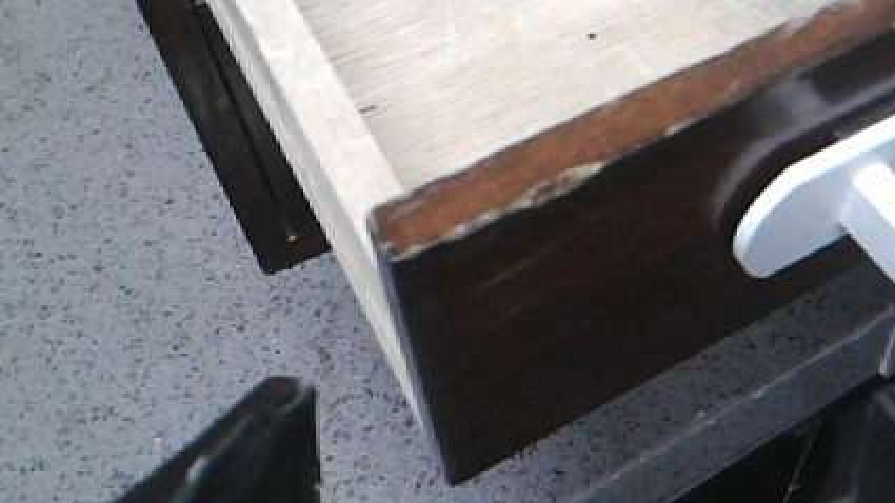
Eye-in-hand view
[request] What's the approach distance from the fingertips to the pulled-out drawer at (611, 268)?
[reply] 4.6 cm.
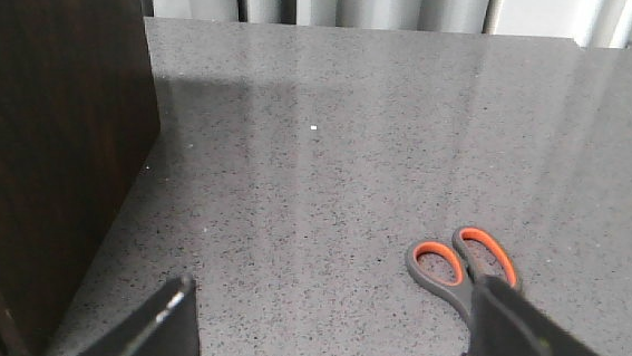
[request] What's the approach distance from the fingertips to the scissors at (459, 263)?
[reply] 24.5 cm.
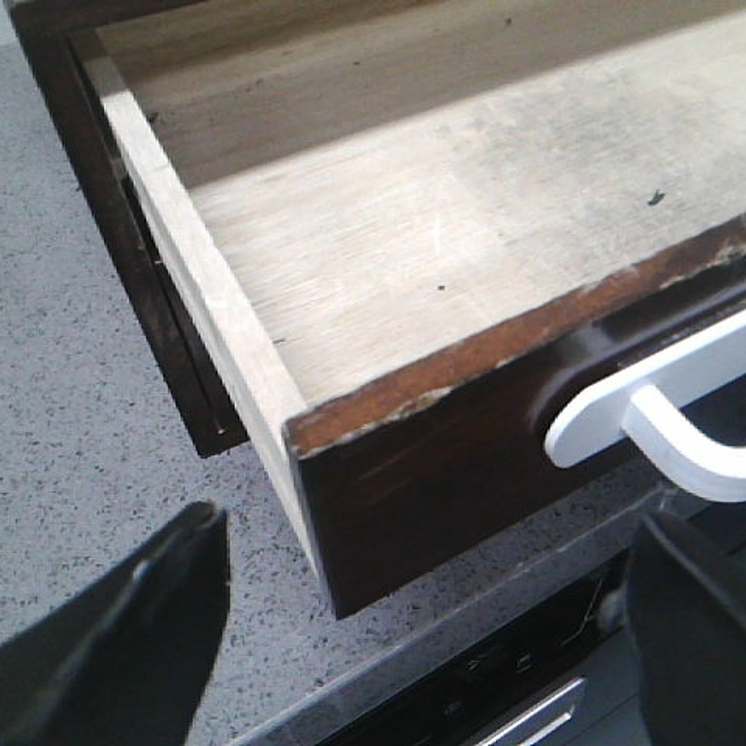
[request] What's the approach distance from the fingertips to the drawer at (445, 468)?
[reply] 4.5 cm.
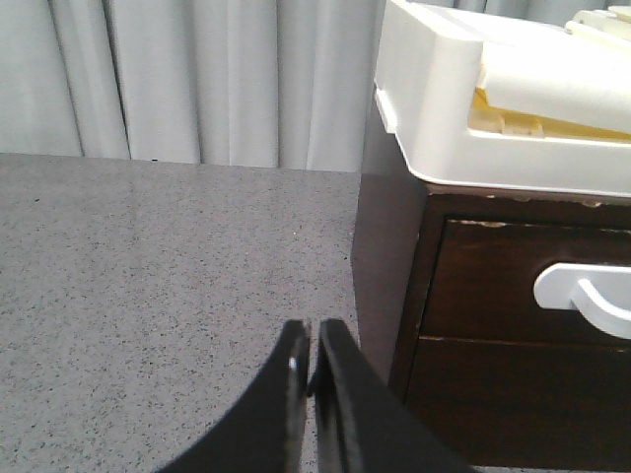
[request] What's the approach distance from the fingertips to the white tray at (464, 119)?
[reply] 14.8 cm.
